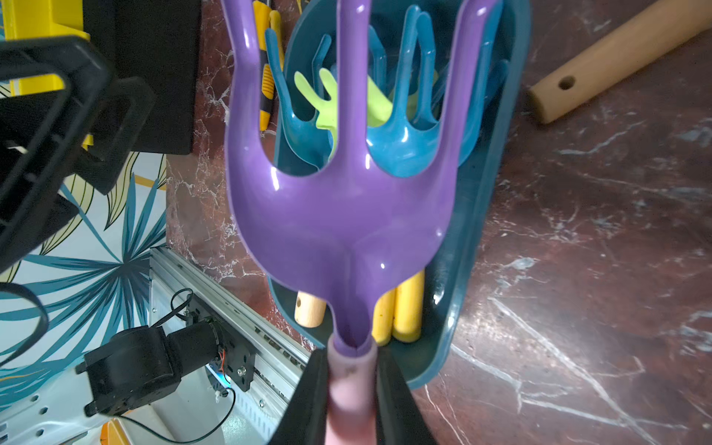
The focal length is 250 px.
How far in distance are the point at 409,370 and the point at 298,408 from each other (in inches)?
4.97

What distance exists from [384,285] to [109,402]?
381 millimetres

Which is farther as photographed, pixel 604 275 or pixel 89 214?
pixel 89 214

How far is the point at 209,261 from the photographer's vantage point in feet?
1.42

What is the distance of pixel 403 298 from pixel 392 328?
2.6 centimetres

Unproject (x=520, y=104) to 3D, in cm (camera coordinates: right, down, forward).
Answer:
(11.5, -7.2, 16.9)

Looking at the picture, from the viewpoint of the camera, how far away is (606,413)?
15.6 cm

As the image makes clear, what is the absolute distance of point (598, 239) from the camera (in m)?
0.15

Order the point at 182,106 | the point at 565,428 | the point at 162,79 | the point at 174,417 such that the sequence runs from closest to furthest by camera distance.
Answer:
the point at 565,428
the point at 162,79
the point at 182,106
the point at 174,417

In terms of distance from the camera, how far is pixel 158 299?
57.5cm

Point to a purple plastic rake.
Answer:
(339, 216)

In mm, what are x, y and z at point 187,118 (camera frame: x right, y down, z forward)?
(-268, -155, 415)

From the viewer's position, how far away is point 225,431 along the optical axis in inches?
17.07

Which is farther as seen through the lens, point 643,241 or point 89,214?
point 89,214

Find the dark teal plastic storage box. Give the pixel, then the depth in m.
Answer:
[462,270], 0.134 m

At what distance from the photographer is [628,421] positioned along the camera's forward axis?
0.15 metres

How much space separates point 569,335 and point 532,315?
21mm

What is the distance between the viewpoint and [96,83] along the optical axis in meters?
0.10

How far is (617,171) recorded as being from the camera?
0.476 feet
